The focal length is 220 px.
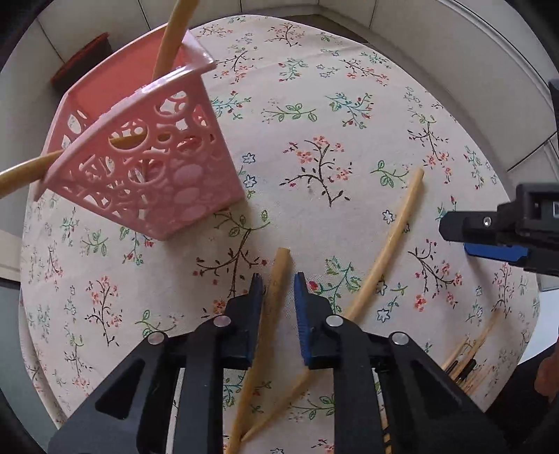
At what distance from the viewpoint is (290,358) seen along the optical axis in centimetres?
11.3

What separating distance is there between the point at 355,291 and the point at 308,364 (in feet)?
0.220

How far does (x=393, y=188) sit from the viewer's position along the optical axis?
140 mm

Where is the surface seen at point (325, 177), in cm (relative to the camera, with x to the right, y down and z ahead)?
(3.1, -3.5, 14.2)

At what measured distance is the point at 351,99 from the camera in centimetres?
16.4

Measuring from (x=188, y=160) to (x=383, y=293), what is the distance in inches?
5.15

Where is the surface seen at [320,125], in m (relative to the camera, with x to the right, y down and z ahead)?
(0.033, -0.082, 0.155)

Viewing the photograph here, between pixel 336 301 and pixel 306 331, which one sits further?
pixel 336 301

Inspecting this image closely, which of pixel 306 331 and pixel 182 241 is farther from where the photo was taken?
pixel 182 241

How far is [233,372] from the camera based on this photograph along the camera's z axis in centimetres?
11.0

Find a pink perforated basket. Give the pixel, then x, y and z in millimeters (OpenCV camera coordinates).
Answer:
[139,163], at (-52, -24, 66)

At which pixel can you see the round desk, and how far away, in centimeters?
(314, 115), 15.8 centimeters

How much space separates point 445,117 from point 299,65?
174mm

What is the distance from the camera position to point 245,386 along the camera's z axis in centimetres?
10.7

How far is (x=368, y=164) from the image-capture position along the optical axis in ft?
0.477

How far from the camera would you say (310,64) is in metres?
0.181

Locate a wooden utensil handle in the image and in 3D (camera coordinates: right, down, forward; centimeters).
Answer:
(275, 279), at (-0.2, 3.0, 12.5)

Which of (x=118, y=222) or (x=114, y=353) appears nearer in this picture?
(x=118, y=222)

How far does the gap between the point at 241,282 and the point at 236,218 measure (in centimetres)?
4.1

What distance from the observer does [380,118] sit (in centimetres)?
15.8
